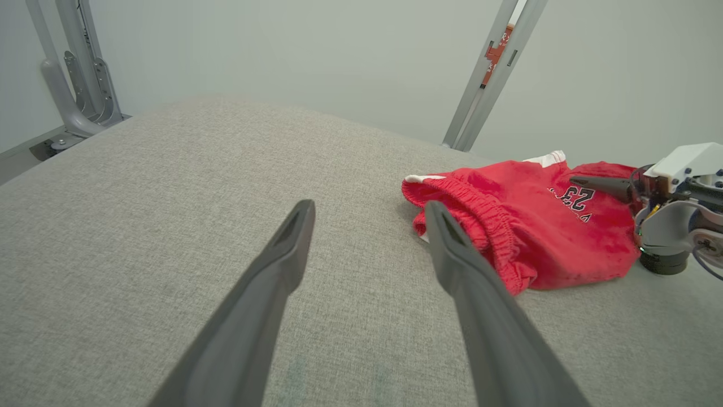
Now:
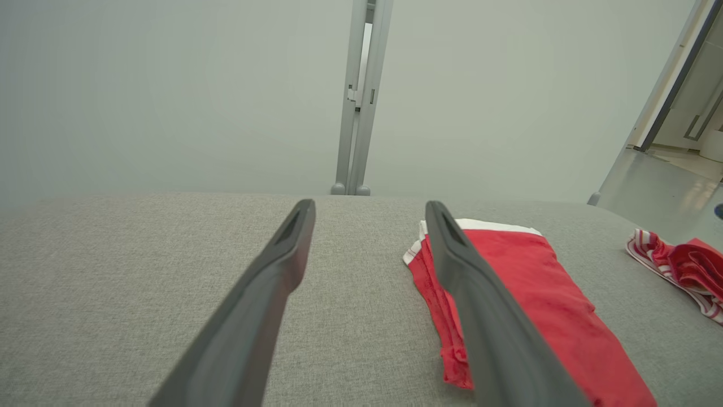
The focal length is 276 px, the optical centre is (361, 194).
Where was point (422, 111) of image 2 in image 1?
[563, 86]
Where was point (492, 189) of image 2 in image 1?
hidden
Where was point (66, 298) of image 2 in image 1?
[250, 171]
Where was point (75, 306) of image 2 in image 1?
[257, 178]
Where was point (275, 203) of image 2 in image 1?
[404, 142]
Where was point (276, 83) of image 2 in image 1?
[416, 27]
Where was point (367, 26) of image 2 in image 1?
out of view
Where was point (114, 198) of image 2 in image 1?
[272, 105]
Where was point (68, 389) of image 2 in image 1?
[259, 236]
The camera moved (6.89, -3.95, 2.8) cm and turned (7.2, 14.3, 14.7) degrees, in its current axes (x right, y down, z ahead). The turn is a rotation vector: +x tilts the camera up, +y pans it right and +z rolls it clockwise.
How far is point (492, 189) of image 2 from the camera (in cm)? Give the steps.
Same point in image 1: hidden, so can't triangulate
Estimated depth ≈ 89.2 cm
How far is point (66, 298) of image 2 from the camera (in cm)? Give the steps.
Same point in image 1: (250, 171)
Lens distortion: too large to triangulate
Estimated depth ≈ 21.3 cm
